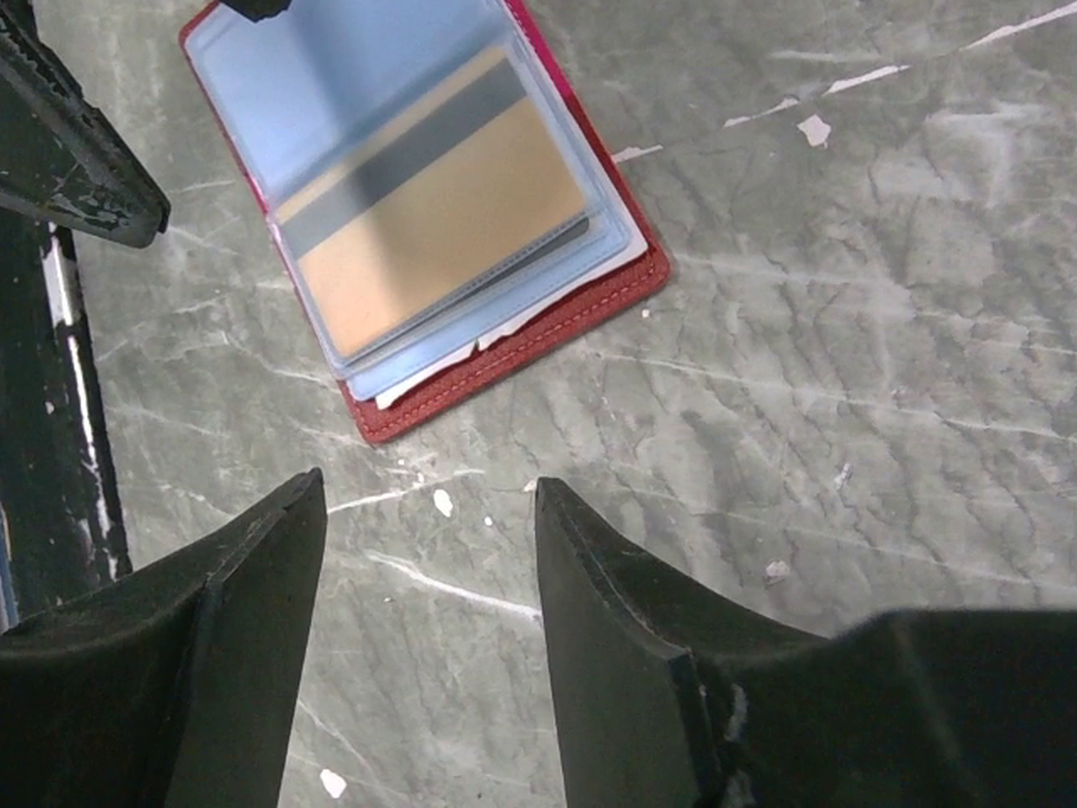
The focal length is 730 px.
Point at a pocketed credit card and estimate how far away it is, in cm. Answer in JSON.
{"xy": [453, 194], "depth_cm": 20.7}
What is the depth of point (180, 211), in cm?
26.1
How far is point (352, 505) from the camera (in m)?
0.24
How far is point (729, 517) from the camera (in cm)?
19.2
